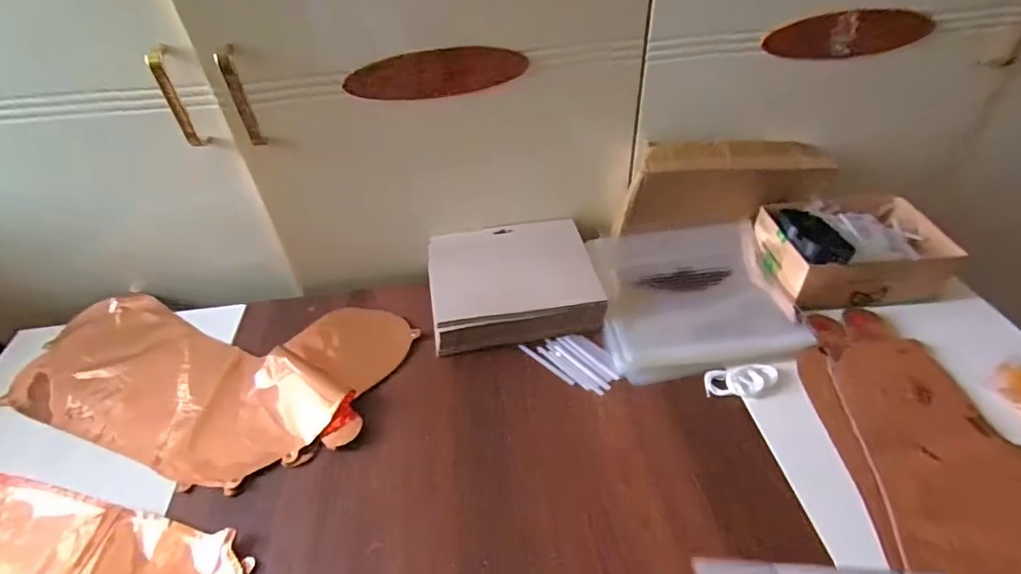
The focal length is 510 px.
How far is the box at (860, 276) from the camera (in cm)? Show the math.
Endpoints: (766, 266), (962, 248)
Real size ≈ 23.8 cm
Size in pixels = √((962 − 766)² + (266 − 248)²) = 197 px
Depth = focal length × real size / size in pixels = 510 × 23.8 / 197 = 61.6 cm
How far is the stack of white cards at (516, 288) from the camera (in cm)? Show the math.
Endpoints: (430, 302), (599, 277)
Real size ≈ 20.8 cm
Size in pixels = √((599 − 430)² + (302 − 277)²) = 171 px
Depth = focal length × real size / size in pixels = 510 × 20.8 / 171 = 62.0 cm
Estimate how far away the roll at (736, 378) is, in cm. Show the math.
Endpoints: (704, 384), (779, 377)
Real size ≈ 7.8 cm
Size in pixels = √((779 − 704)² + (384 − 377)²) = 75 px
Depth = focal length × real size / size in pixels = 510 × 7.8 / 75 = 53.0 cm
